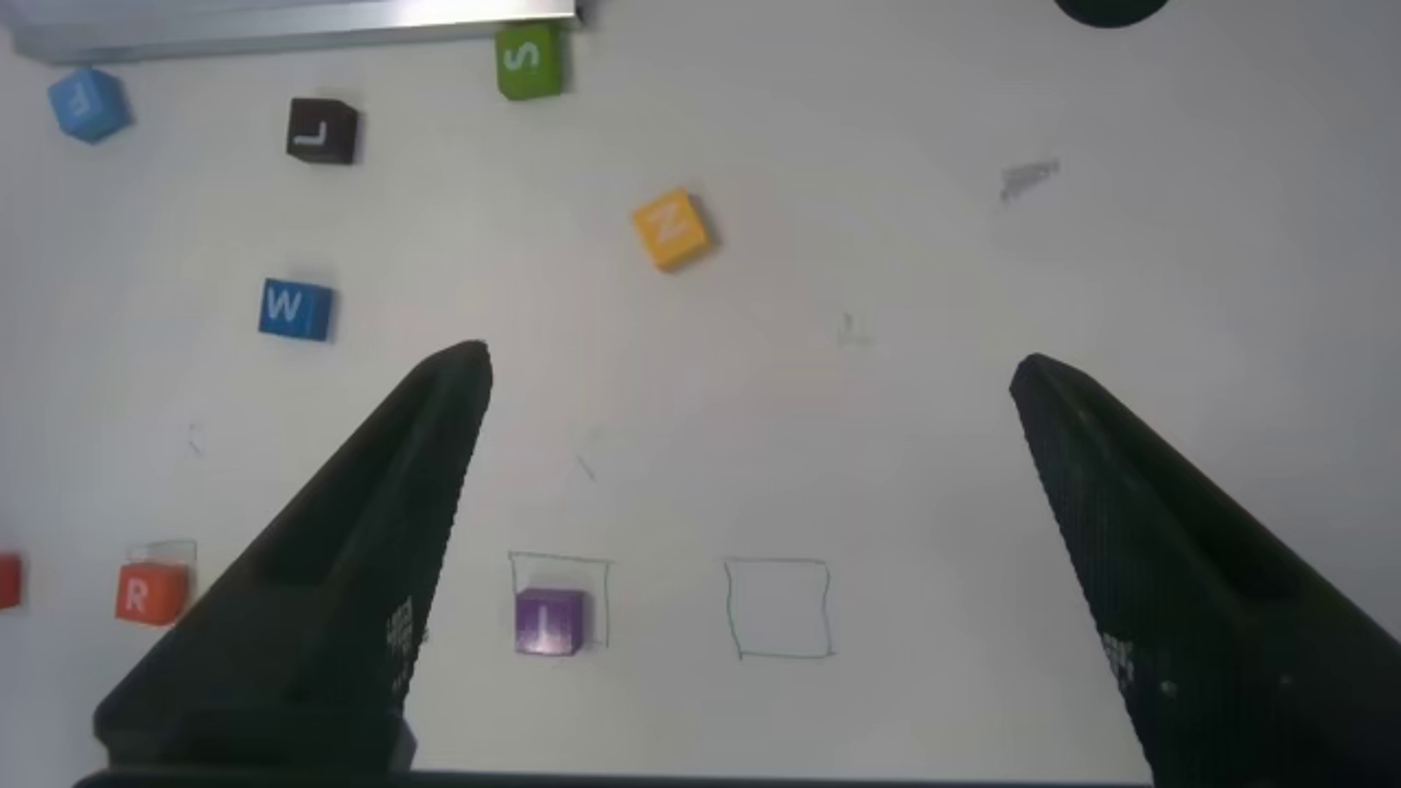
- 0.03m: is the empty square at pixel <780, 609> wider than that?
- Yes
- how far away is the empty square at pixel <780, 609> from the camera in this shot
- Roughly 34.5cm.
